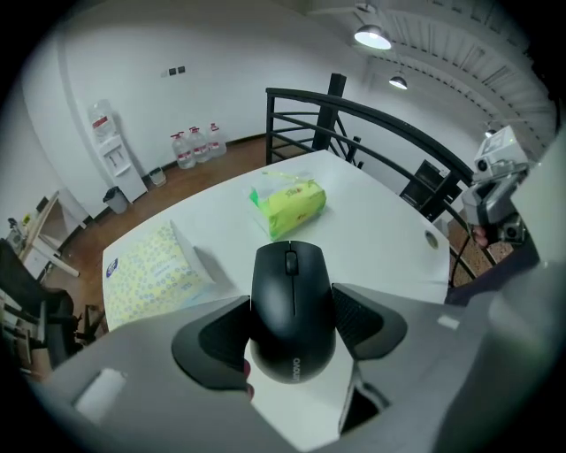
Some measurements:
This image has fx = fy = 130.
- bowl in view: no
- larger camera distance the spot at pixel (294, 298) or the spot at pixel (247, 226): the spot at pixel (247, 226)
- camera distance the spot at pixel (356, 116) minus the green tissue pack located at (289, 204): 37 centimeters
- black mouse position in the image: (291, 287)
